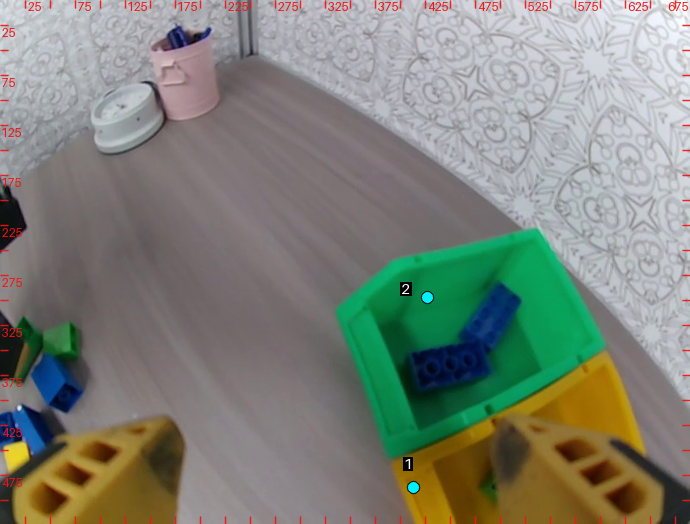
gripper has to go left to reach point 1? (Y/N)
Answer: N
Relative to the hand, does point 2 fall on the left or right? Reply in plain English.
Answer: The side of the gripper that point 2 is on is the right.
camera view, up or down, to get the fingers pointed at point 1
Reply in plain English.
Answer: In the wrist camera image, pointing straight at point 1 requires the gripper to move down.
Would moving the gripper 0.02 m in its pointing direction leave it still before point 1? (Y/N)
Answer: Y
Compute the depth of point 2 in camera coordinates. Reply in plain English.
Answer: The distance between the lens and point 2 is 0.290 m.
